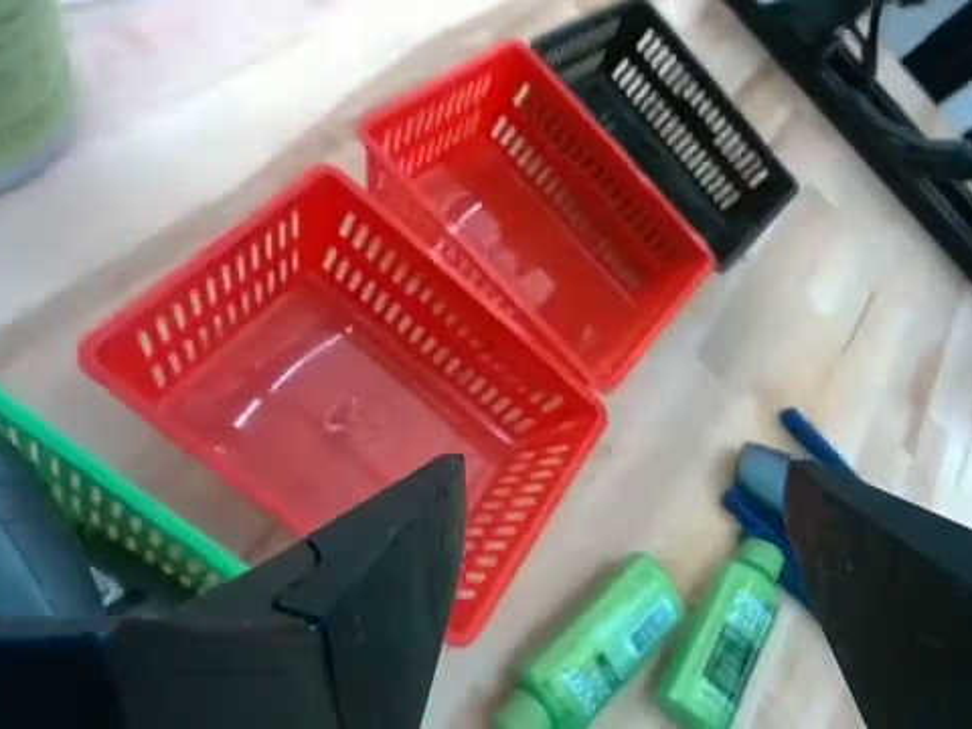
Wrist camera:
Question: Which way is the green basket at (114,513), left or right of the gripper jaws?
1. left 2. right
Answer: 1. left

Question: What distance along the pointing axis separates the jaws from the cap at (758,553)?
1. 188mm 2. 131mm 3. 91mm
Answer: 1. 188mm

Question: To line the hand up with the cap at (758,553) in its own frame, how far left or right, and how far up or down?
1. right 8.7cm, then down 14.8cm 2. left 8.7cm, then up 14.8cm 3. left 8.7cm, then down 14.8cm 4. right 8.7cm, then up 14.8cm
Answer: 1. right 8.7cm, then down 14.8cm

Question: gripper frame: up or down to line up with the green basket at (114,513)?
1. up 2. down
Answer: 2. down

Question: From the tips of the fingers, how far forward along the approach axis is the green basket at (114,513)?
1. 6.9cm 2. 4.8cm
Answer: 1. 6.9cm

